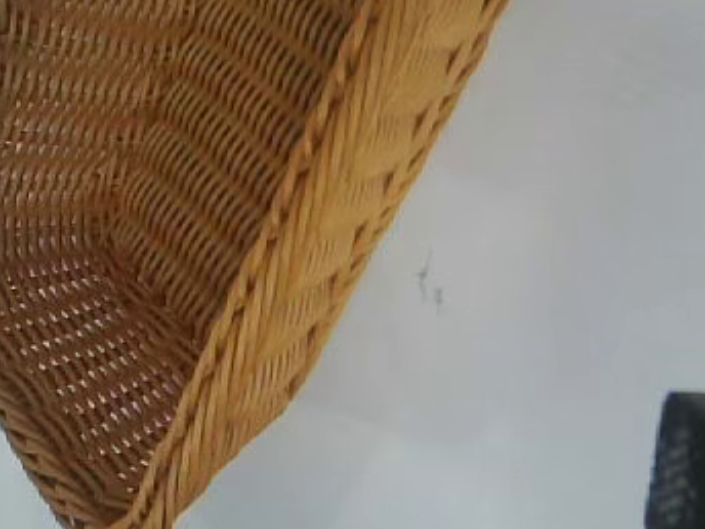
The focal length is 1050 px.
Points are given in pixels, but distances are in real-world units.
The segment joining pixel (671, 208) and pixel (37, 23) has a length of 0.23 metres.
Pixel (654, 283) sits 0.30 metres from the camera.
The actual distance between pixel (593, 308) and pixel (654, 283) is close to 0.02 metres.
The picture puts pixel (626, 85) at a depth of 0.31 metres.
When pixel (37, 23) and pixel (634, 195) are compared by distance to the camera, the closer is pixel (634, 195).
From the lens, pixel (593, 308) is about 0.31 metres away.
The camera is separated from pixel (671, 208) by 0.30 metres.
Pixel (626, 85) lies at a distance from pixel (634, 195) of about 0.03 metres.
